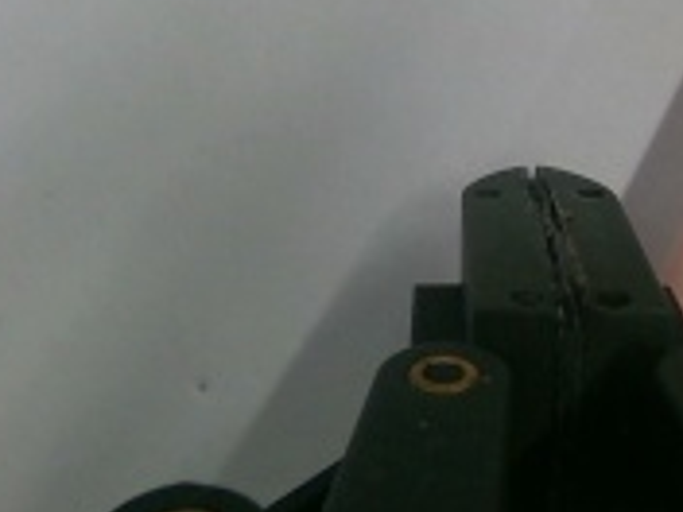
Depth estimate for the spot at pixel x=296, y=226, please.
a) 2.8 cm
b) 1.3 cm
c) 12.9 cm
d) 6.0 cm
c

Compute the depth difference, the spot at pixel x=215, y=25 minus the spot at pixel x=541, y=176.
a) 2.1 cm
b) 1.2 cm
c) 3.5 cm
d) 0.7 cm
c

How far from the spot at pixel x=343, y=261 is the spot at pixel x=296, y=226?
0.9 cm

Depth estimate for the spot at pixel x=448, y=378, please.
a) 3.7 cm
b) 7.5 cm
b

